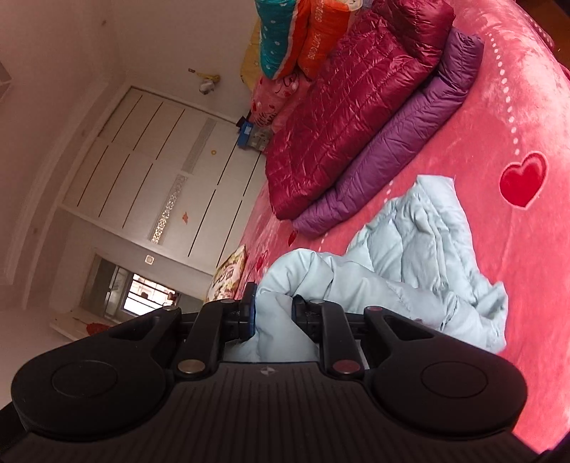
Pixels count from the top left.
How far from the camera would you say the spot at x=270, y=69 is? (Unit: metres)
1.28 m.
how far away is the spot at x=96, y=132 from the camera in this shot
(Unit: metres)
2.25 m.
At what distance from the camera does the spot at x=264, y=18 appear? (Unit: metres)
0.92 m.
